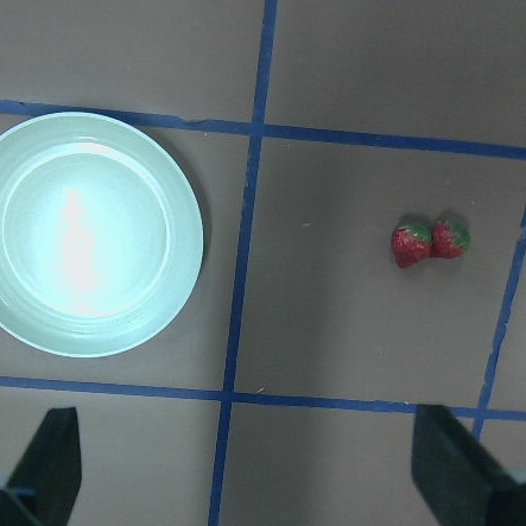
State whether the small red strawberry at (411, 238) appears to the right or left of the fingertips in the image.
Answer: Right.
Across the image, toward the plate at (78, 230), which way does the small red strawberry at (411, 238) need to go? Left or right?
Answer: Left.
